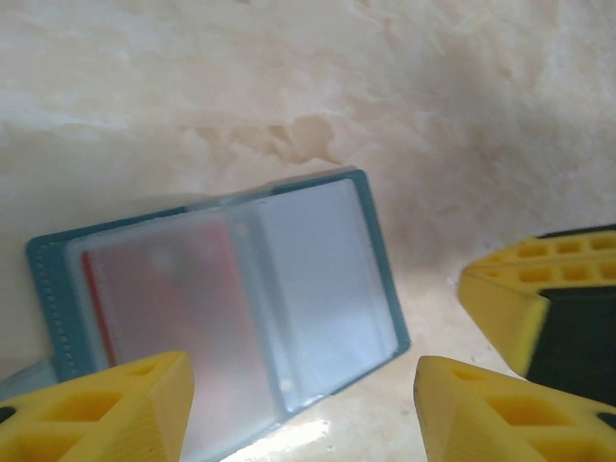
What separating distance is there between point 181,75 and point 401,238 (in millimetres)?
146

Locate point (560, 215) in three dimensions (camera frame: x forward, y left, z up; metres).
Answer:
(0.326, -0.225, 0.017)

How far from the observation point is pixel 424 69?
256 mm

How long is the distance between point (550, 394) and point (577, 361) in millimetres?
69

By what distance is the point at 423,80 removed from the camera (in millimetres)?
254

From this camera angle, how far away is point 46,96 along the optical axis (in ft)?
0.46

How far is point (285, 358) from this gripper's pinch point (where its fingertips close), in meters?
0.07

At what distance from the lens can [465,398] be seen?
6.9 centimetres

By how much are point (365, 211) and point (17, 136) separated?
0.15m

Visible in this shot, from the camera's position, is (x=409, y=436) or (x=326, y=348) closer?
(x=326, y=348)

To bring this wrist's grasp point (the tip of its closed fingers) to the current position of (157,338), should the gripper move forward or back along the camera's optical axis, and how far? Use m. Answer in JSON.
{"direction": "forward", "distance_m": 0.047}

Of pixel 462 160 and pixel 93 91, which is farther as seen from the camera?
pixel 462 160

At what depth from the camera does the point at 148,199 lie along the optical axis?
15.4 centimetres

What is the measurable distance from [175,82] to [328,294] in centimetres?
11.9

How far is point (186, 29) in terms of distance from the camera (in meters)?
0.17

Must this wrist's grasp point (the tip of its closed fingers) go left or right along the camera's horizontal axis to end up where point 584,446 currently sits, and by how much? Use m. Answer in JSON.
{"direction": "right", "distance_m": 0.043}

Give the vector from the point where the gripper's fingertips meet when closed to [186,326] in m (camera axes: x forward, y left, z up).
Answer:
(0.052, 0.045, -0.001)

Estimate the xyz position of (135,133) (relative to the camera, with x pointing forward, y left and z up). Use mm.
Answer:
(155, 68, 42)

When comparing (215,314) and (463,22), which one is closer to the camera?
(215,314)

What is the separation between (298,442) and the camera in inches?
6.83

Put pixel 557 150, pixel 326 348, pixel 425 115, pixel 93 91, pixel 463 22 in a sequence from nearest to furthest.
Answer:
pixel 93 91
pixel 326 348
pixel 425 115
pixel 463 22
pixel 557 150

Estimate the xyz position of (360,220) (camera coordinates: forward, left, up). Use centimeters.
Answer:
(19.8, -3.1, 0.7)

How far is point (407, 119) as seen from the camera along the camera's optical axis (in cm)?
24.0

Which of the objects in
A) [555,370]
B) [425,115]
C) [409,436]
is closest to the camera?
[555,370]

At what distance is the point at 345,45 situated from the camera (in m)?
0.22

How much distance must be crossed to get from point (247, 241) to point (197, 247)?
0.02 meters

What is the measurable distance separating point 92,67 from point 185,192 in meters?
0.06
